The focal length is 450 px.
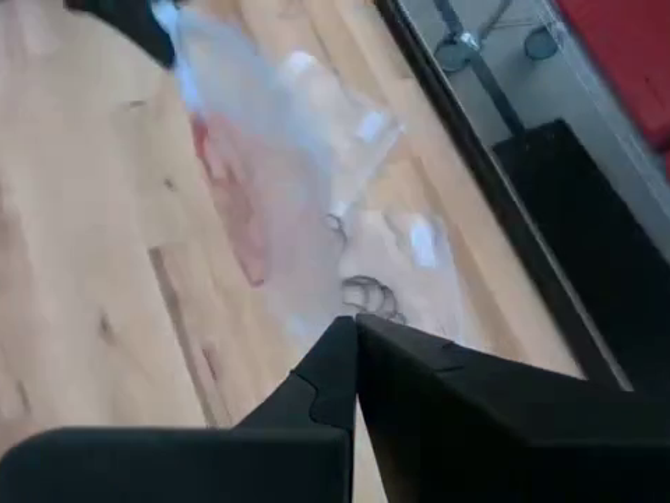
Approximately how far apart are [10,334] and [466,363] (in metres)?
0.383

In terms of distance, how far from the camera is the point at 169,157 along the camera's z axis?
1.404ft

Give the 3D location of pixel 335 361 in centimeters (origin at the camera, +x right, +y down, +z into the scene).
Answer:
(0.0, 1.9, 7.9)

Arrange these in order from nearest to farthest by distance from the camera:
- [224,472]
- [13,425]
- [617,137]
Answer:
[224,472] < [13,425] < [617,137]

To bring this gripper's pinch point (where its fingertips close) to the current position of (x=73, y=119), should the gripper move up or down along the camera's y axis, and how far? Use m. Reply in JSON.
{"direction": "up", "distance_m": 0.144}

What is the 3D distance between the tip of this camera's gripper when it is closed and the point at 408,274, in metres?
0.352

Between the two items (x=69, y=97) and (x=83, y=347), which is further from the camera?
(x=69, y=97)

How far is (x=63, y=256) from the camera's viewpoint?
367mm

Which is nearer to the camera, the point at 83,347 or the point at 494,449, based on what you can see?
the point at 494,449

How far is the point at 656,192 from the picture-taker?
1.134 meters

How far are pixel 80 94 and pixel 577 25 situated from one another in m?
1.283

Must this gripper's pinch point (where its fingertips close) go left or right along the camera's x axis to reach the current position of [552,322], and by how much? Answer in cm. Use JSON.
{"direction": "right", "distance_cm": 22.2}

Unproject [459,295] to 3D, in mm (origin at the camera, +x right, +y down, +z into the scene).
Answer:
(125, 45, 464)

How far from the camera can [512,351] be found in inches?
18.05

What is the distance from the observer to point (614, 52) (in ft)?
3.872

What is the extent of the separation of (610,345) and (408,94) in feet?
1.557

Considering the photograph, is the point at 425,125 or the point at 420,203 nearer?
the point at 420,203

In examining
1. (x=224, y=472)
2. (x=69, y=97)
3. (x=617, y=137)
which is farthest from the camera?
(x=617, y=137)

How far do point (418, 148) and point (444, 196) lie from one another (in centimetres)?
6.3

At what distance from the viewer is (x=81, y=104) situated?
1.382ft

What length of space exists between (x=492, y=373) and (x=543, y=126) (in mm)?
852

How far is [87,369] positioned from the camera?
34.3 centimetres

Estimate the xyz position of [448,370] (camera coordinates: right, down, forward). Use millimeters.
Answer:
(17, 18, 68)

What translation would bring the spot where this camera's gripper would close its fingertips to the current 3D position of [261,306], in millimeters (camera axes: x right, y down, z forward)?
(-70, 30, 291)

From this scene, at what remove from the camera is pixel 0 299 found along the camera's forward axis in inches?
13.47

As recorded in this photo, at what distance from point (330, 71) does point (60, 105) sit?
28.6 cm

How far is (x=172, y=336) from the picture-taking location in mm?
370
